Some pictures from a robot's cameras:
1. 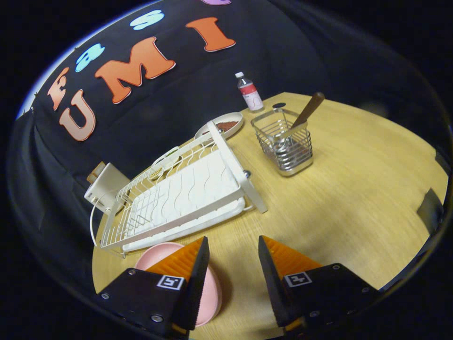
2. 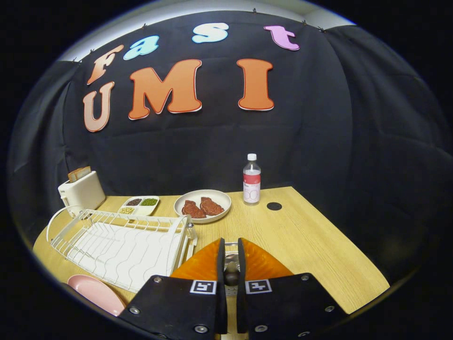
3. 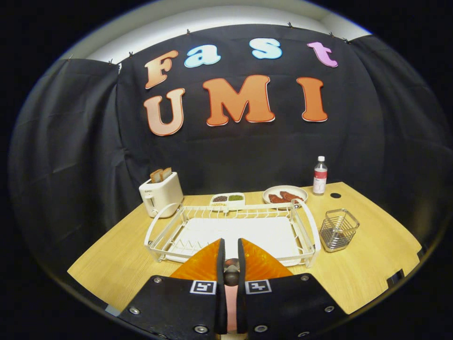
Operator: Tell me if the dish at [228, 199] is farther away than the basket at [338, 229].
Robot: Yes
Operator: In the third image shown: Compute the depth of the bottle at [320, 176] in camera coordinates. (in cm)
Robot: 55.1 cm
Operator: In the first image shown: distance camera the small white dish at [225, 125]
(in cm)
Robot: 53.2 cm
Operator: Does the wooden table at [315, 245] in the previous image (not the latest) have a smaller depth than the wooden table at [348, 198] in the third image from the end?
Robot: No
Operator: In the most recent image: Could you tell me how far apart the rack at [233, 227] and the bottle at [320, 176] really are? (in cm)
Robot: 41.9 cm
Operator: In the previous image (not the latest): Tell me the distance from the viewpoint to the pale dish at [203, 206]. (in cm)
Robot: 47.3 cm
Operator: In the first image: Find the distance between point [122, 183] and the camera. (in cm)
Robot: 53.3 cm
